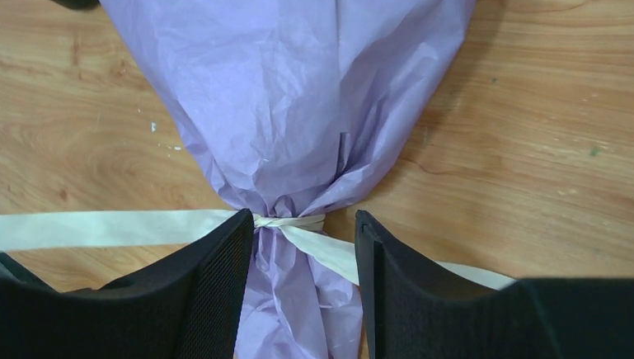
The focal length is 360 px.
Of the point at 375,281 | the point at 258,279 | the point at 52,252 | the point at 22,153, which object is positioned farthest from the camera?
the point at 22,153

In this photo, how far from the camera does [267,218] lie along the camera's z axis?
0.23 metres

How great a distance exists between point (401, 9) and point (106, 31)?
1.168ft

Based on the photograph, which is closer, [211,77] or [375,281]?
[375,281]

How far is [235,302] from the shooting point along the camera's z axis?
4.50 inches

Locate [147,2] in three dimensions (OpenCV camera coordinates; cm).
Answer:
(-9.8, -10.3, 20.2)

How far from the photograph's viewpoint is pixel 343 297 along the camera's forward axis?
227mm

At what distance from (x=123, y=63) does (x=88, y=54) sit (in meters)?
0.07

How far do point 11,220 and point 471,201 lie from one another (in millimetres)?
292

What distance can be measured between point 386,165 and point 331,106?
57 millimetres

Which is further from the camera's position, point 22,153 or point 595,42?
point 22,153

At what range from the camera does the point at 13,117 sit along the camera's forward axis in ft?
1.56

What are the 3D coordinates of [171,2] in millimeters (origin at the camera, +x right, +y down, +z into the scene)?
(-81, -98, 194)

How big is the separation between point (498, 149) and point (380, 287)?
0.16 metres

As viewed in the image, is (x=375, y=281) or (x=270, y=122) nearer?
(x=375, y=281)

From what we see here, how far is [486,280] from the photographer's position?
210 millimetres

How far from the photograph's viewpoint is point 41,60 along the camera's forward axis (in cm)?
44.7

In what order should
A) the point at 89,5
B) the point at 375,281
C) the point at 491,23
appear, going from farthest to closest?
the point at 89,5, the point at 491,23, the point at 375,281

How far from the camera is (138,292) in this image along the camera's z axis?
0.204 ft

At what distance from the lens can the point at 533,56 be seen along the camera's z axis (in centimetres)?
20.3

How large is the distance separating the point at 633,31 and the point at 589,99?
39 millimetres

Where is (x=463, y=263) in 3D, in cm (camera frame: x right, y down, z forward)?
(9.1, 5.2, 22.0)

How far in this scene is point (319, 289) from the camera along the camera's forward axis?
0.757 feet
